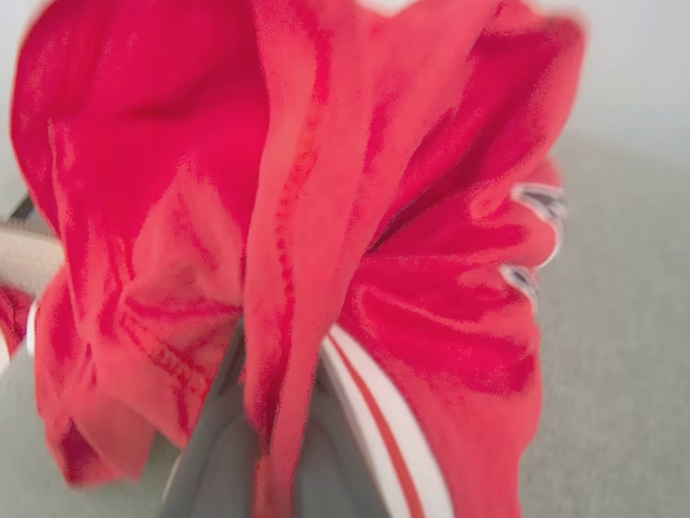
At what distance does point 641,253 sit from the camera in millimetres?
248

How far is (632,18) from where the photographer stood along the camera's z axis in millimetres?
332

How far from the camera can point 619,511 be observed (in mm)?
183

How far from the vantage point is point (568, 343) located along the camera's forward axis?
21.8cm

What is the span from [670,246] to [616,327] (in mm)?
63

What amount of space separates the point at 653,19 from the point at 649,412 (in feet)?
0.90

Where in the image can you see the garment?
(151,159)

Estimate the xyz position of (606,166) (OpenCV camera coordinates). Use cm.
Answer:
(15.0, -5.4, 28.3)

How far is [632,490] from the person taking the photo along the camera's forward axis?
18.7cm

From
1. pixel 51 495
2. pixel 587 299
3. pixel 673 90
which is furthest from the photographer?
pixel 673 90

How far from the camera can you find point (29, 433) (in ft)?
0.63

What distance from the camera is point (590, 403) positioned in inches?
8.02

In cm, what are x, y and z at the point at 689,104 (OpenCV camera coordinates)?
(26.1, -11.8, 37.3)

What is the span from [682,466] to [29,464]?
270 mm

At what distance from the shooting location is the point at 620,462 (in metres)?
0.19

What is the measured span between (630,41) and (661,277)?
20.1cm

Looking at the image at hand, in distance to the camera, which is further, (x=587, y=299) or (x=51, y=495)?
(x=587, y=299)
